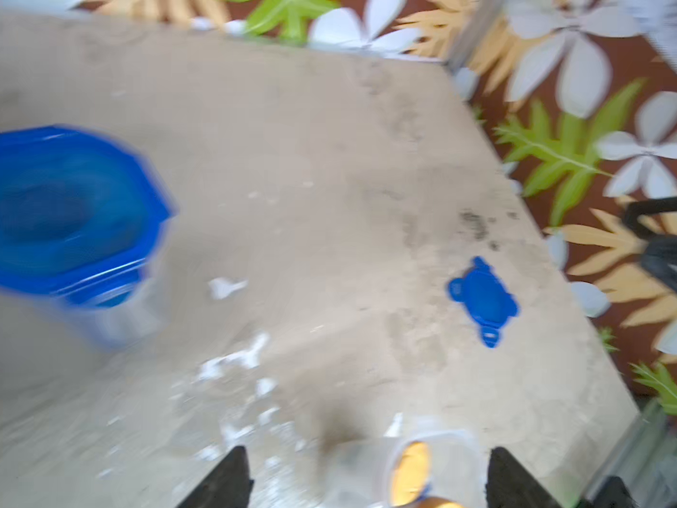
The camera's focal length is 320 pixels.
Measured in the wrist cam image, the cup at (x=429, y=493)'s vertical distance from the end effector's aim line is 0.130m down.
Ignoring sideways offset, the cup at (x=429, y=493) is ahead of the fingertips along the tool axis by 0.074m.
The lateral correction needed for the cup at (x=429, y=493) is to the right.
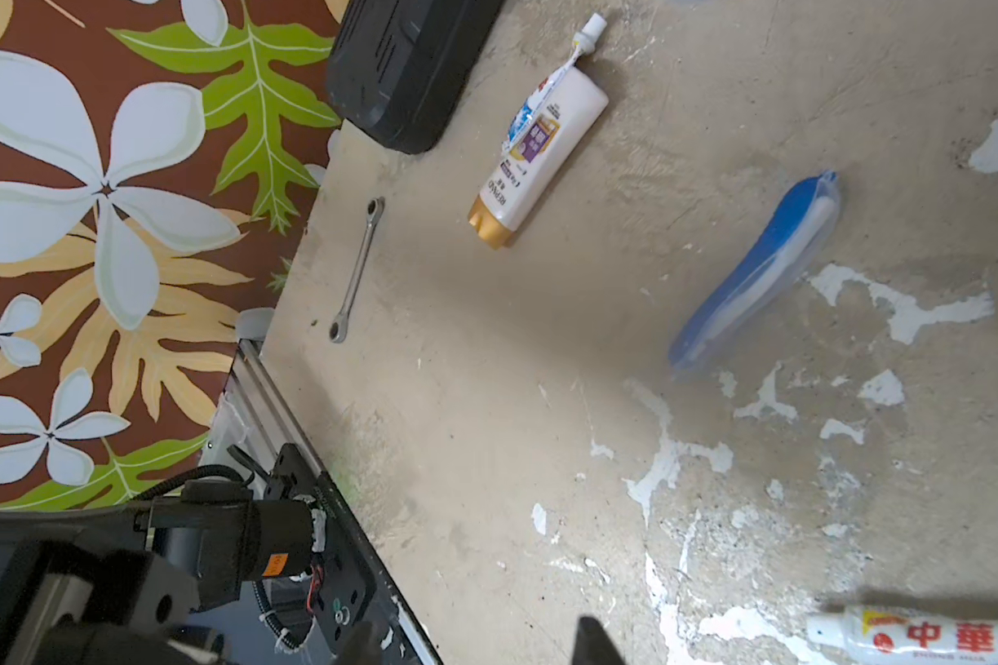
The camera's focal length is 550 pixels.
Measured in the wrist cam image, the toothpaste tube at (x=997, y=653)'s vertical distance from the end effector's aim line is 0.081m down.
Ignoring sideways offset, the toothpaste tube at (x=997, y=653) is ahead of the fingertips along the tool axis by 0.059m.
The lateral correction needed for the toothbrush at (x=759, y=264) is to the right.
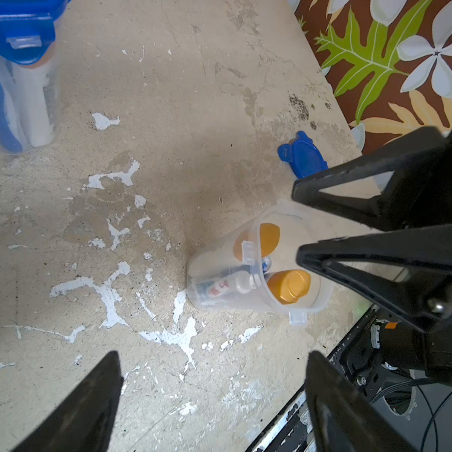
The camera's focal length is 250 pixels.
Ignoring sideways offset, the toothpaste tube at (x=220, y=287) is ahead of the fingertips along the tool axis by 0.113m.
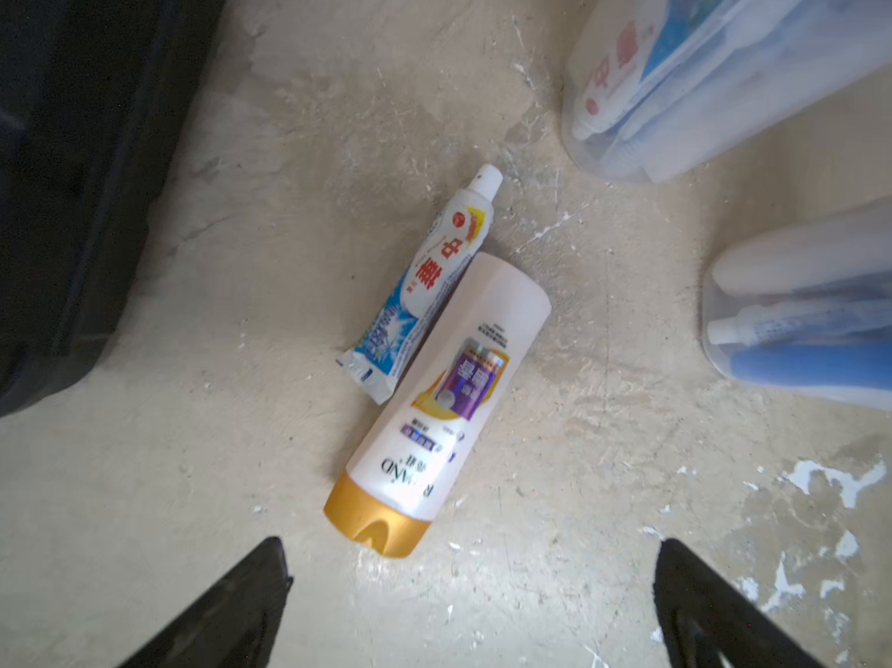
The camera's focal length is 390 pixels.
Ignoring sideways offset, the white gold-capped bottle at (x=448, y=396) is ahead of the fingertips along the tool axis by 0.066m.
